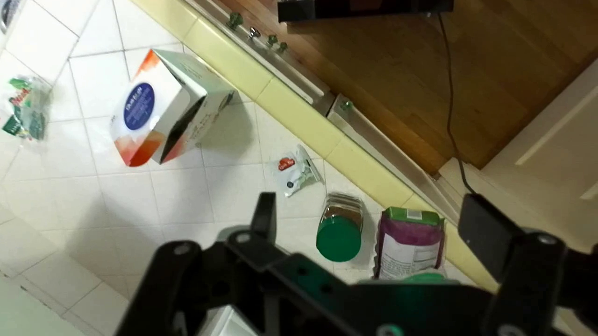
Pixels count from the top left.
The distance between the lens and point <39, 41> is 63.2 cm.
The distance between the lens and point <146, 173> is 66.4 cm.
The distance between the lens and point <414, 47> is 134.5 cm.
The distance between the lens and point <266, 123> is 59.2 cm.
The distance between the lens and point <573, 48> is 126.6 cm.
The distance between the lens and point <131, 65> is 61.8 cm.
